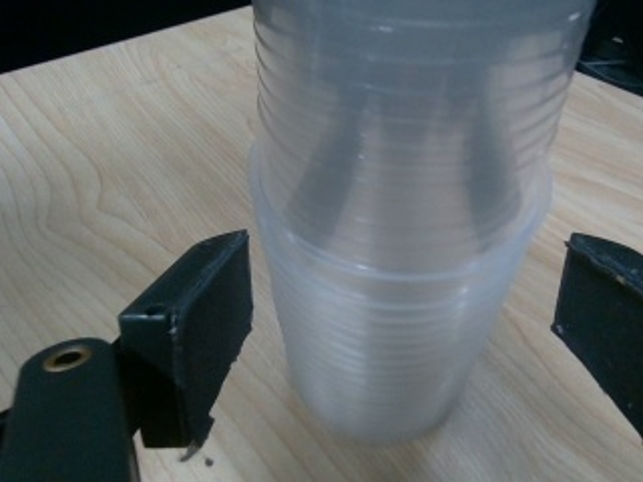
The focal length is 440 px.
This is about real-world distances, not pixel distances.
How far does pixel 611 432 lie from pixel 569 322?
0.326 feet

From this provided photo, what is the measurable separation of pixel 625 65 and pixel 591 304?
73.82 inches

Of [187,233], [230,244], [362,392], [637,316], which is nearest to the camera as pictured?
[637,316]

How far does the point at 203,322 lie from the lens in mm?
77

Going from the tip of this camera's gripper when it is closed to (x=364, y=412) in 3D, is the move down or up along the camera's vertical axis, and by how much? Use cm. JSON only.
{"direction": "down", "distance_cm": 4.6}

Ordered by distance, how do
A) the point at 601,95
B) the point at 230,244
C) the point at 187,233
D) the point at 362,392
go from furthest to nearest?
the point at 601,95 → the point at 187,233 → the point at 362,392 → the point at 230,244

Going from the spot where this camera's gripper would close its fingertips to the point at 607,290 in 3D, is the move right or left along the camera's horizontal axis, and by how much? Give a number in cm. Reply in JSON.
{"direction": "right", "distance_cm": 3.5}

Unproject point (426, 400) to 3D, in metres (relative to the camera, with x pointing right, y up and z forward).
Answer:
(0.032, -0.049, 0.130)

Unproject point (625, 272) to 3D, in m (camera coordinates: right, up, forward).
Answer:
(0.056, -0.006, 0.076)

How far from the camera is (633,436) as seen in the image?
0.499ft

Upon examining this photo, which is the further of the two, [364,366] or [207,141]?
[207,141]

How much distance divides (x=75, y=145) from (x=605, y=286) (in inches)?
12.01

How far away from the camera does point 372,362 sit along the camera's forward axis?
4.23 inches

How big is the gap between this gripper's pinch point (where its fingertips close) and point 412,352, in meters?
0.022

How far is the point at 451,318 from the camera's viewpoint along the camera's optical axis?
9.4 cm

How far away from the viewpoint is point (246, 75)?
350 millimetres

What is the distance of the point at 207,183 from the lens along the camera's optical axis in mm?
260

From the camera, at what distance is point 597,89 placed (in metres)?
0.324

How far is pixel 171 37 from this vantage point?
401 millimetres

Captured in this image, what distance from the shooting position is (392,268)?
0.086 m

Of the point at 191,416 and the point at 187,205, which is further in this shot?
the point at 187,205

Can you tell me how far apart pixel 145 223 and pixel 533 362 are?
0.657 ft

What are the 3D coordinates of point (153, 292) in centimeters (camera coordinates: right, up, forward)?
(-2.7, -0.8, 7.4)

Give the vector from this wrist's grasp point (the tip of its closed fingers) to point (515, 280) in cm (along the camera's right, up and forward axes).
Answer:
(7.5, -1.3, 9.2)

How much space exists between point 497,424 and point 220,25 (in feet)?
1.343

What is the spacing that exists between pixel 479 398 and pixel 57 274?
0.198 m
